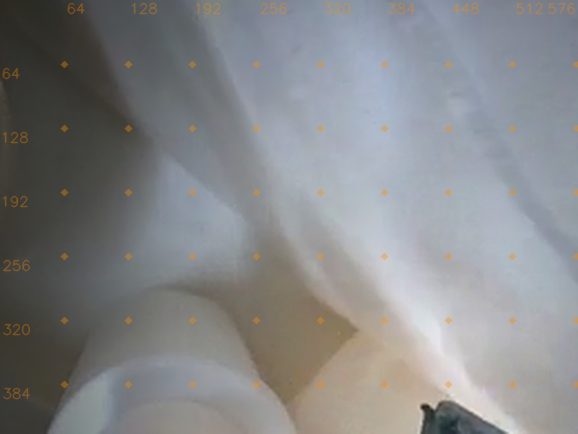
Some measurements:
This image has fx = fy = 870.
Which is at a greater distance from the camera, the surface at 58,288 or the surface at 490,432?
the surface at 58,288
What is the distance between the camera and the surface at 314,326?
33.8 centimeters
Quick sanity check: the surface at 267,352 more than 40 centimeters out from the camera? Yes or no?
no
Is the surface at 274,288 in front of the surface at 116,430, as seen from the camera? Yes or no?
no
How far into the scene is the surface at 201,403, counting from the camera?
21.4 centimeters
